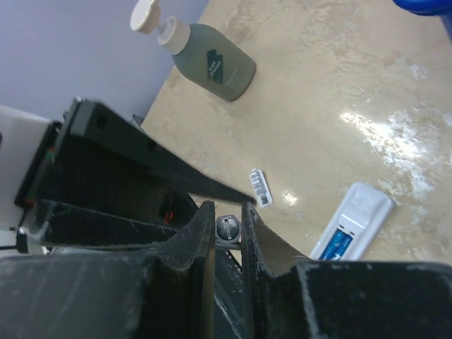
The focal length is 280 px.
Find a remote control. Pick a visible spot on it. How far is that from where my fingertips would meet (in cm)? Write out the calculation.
Where the fingertips would meet: pixel (228, 207), depth ≈ 14.9 cm
Remote control: pixel (359, 214), depth ≈ 30.7 cm
Ahead = object depth − fingertip depth = 30.7 − 14.9 = 15.8 cm
Right of the fingertips ≈ 14.3 cm
Down from the fingertips ≈ 2.7 cm
Total distance = √(ahead² + right² + down²) = √(15.8² + 14.3² + 2.7²) = 21.5 cm
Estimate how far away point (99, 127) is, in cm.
14.9
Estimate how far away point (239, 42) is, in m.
0.52
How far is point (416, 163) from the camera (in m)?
0.30
